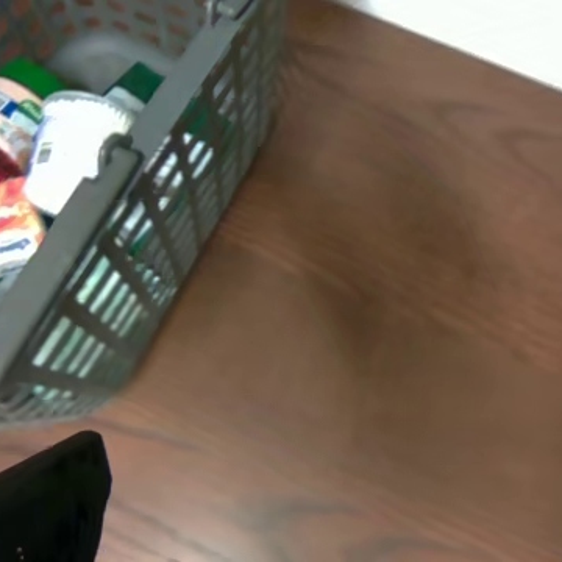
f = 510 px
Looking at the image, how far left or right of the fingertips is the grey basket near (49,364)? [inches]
5.9 in left.
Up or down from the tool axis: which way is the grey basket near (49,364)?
Down.
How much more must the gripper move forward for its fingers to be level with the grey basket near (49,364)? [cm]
13.1 cm.
